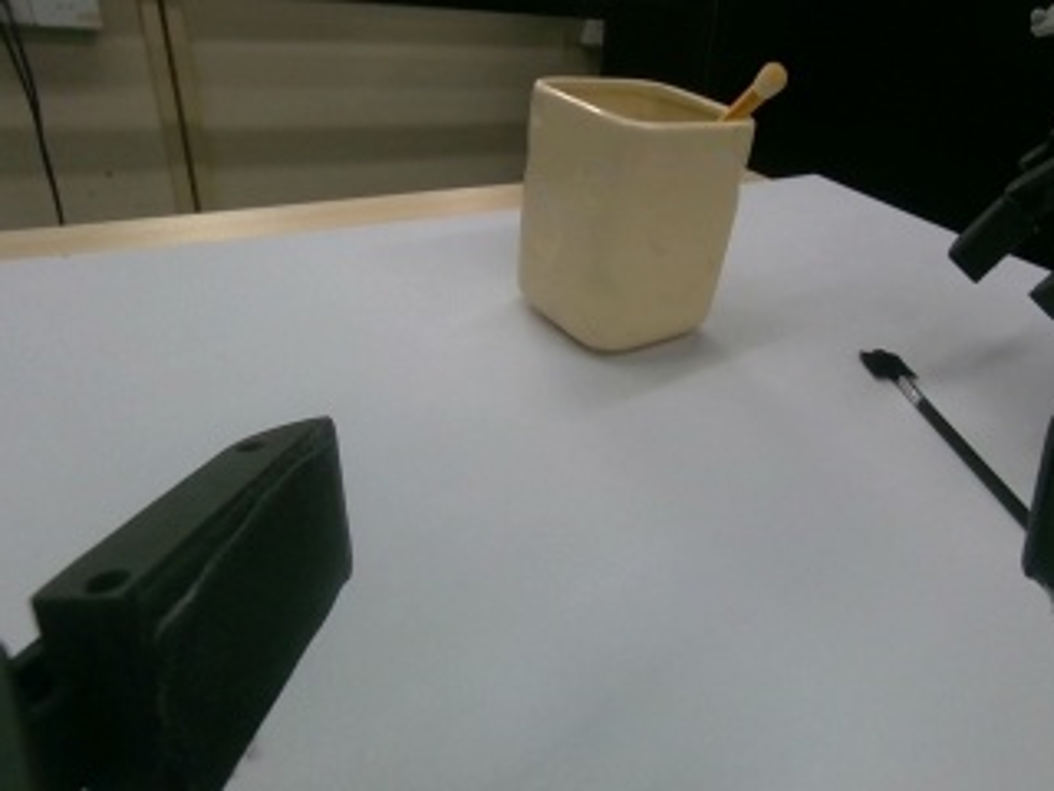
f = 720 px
(1) Tell me the width of the cream square cup in the real world. [cm] Digits only.
Solution: 9.8
